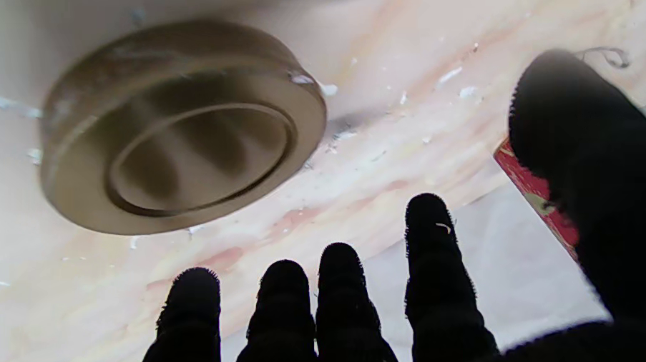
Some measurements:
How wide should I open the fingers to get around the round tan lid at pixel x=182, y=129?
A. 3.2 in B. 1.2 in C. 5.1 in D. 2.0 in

A. 3.2 in

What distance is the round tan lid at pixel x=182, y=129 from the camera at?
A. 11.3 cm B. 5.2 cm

A. 11.3 cm

